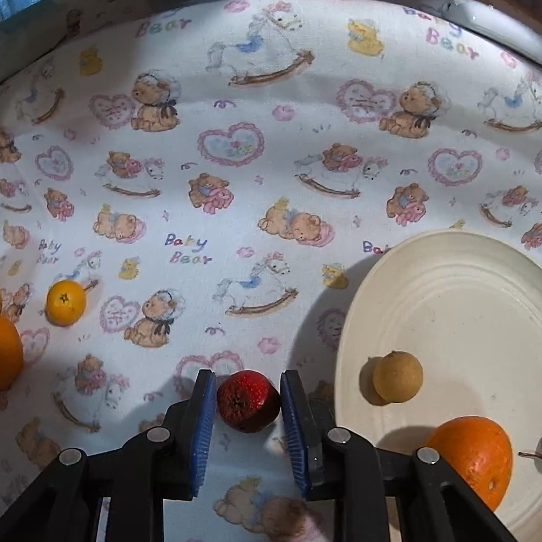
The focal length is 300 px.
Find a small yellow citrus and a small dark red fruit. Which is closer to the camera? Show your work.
Small yellow citrus: at (65, 302), depth ≈ 15.2 cm
Small dark red fruit: at (248, 403), depth ≈ 11.0 cm
Compare the depths: 11.0 < 15.2
Closer to the camera: small dark red fruit
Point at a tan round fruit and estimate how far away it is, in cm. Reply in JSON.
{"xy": [398, 376], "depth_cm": 11.1}
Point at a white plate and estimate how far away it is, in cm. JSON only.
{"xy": [489, 275], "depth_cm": 14.4}
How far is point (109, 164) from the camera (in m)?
0.162
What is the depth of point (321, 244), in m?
0.182
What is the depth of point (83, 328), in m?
0.167
